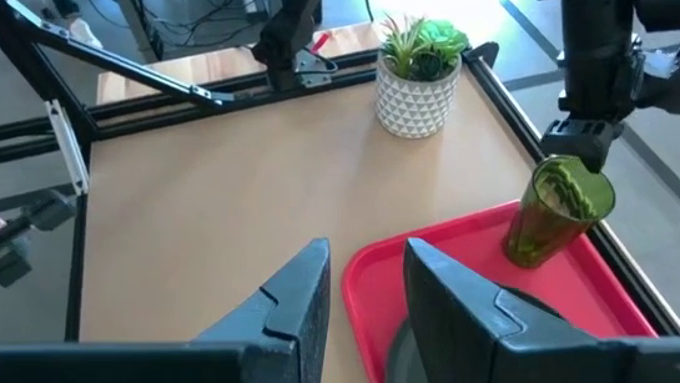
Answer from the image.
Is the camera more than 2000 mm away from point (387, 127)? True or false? False.
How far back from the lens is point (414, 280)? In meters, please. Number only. 0.093
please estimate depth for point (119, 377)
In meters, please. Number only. 0.035
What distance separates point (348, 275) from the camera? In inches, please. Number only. 21.6
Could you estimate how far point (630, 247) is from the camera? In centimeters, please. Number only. 153.4
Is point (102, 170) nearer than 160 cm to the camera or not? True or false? True.
